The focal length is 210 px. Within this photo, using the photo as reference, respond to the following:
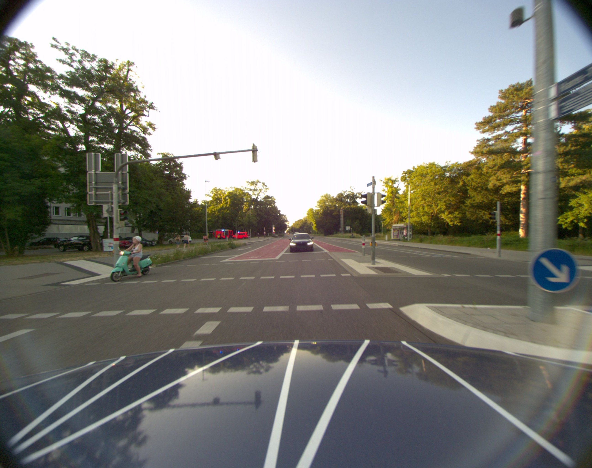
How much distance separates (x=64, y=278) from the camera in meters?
8.83

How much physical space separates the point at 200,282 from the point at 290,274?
3328 millimetres

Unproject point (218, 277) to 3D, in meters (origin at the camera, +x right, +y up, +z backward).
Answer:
(-3.10, -1.64, -8.25)

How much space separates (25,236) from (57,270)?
11154mm

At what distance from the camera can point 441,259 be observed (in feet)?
41.6

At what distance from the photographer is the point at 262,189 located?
75.6m

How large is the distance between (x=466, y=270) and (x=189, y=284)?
36.2 feet

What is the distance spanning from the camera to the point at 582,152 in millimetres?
29666

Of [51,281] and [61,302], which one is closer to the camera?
[61,302]

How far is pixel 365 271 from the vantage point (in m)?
8.36

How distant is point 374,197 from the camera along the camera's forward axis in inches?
353

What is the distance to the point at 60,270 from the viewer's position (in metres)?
10.4

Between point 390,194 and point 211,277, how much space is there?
69227mm

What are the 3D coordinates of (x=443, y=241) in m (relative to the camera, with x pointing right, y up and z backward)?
(17.45, -0.66, -24.75)

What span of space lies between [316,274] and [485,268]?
779cm

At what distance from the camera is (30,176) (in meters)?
16.2

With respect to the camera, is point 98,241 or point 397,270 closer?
point 397,270

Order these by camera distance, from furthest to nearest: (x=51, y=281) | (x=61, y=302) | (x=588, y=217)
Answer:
1. (x=588, y=217)
2. (x=51, y=281)
3. (x=61, y=302)

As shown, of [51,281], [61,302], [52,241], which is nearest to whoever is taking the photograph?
[61,302]

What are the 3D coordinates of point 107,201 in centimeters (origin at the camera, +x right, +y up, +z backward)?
(-945, 175, -1037)

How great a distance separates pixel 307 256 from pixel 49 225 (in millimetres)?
22756

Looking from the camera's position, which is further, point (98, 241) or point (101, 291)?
point (98, 241)

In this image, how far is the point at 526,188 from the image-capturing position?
116 ft
